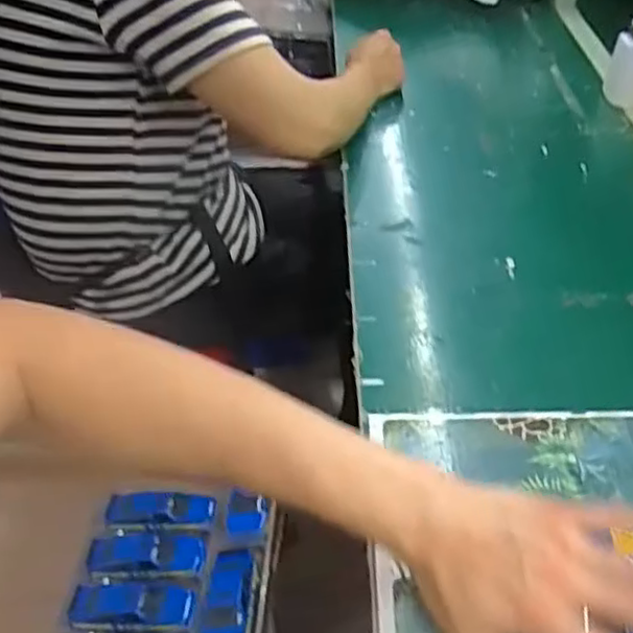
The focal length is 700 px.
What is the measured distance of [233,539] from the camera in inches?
32.53

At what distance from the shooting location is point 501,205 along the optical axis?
80.8cm

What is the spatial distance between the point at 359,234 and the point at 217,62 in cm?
21.0

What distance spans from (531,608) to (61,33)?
71.1 cm

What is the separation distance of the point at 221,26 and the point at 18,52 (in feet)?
0.69

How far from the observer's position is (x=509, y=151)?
0.88 meters

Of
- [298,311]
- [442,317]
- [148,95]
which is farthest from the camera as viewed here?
[298,311]

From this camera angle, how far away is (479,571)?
1.190 feet

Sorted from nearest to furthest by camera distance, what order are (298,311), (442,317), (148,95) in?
(442,317), (148,95), (298,311)

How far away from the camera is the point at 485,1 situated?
1.28 metres

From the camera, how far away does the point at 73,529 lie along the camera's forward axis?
886 mm

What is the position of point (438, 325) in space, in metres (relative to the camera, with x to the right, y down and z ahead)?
(0.113, 0.009, 0.631)

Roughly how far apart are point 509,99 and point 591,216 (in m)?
0.33

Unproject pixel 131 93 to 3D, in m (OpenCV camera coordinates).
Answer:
(-0.184, -0.226, 0.833)

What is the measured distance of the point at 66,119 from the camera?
2.763 feet

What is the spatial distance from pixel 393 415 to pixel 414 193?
355 mm

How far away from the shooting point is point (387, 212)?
77.5 centimetres

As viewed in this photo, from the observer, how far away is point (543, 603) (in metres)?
0.35

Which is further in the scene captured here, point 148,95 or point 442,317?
point 148,95

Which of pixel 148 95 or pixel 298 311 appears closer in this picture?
pixel 148 95

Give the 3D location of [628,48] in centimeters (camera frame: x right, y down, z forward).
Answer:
(43.7, -36.8, 97.8)

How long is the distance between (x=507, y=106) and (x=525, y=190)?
0.888 ft
